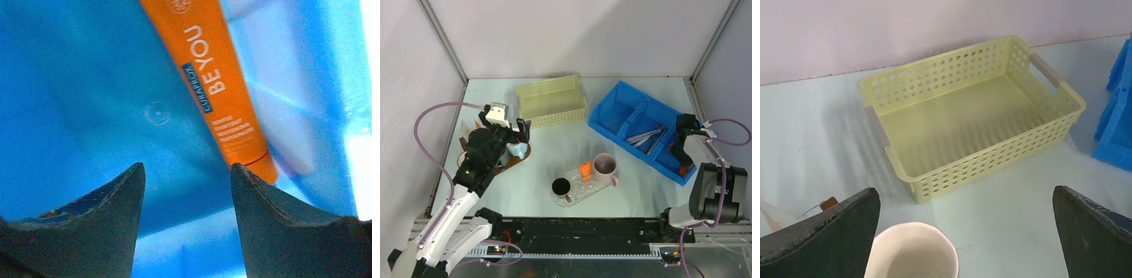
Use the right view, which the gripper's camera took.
### How far from the camera would you say the white tube at column 766, row 205 is?
Maybe 10.7 inches.

### In which lateral direction, left or right, does the white tube at column 766, row 205 sit relative to the gripper?
Left, that's it.

### Tell me the along-axis distance from the gripper's tips to the yellow perforated basket at column 969, row 114.
12.9 inches.

